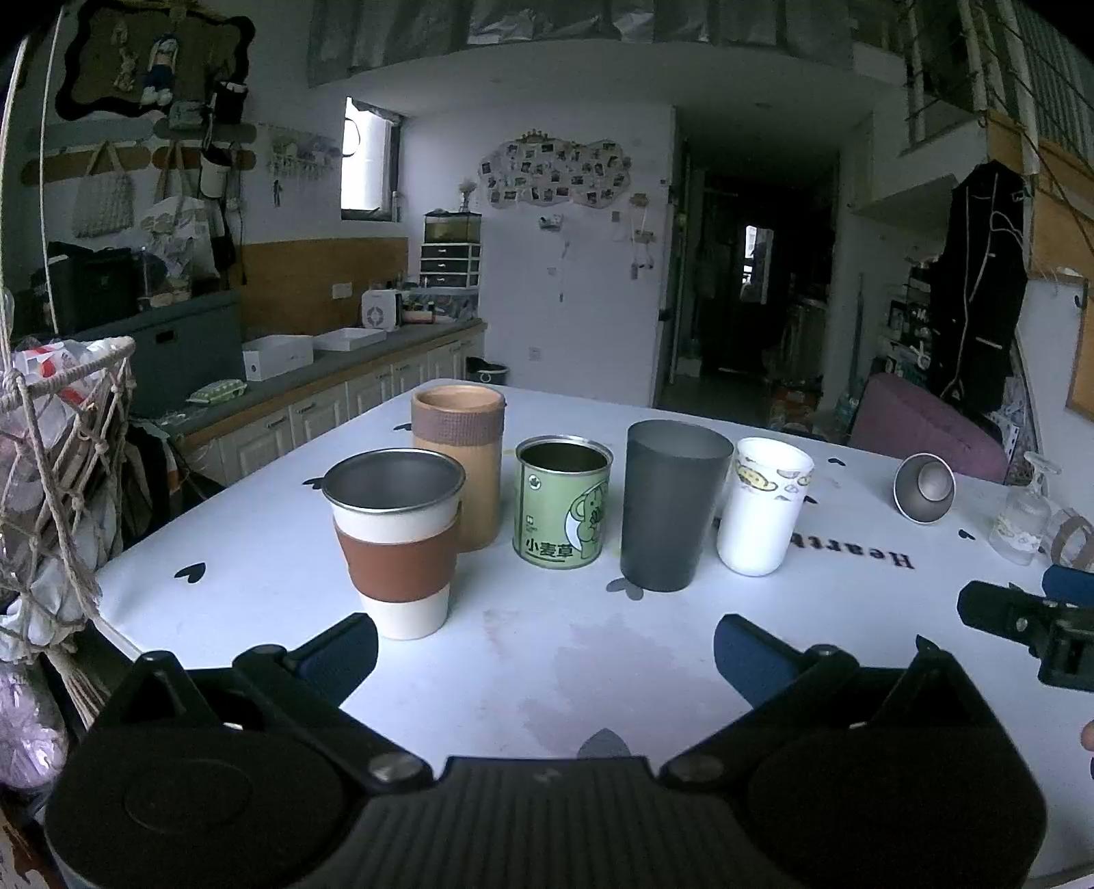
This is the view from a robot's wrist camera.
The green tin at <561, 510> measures 6.9 centimetres across.
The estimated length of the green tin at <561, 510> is 11.0 centimetres.
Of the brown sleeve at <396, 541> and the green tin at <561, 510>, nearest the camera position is the brown sleeve.
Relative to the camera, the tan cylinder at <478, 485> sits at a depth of 38.4 centimetres.
